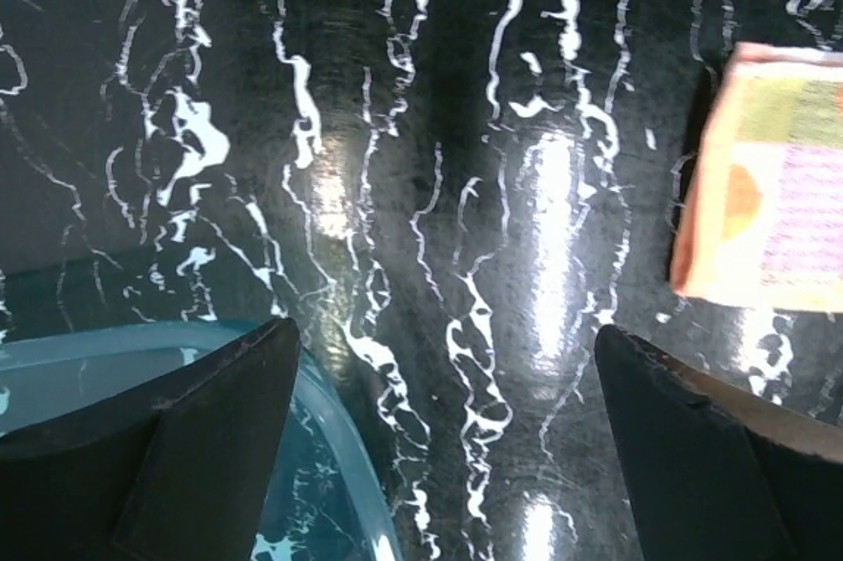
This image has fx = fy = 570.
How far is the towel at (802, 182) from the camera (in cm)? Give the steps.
True span ≈ 12.9 cm
Opposite edges: (795, 309), (811, 50)
Span in pixels = √((811 − 795)² + (309 − 50)²) = 259 px
Distance from the camera = focal length × true span ÷ span in pixels = 570 × 12.9 ÷ 259 = 28.4 cm
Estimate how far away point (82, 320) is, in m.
0.306
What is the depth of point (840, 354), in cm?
31.5
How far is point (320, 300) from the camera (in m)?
0.304
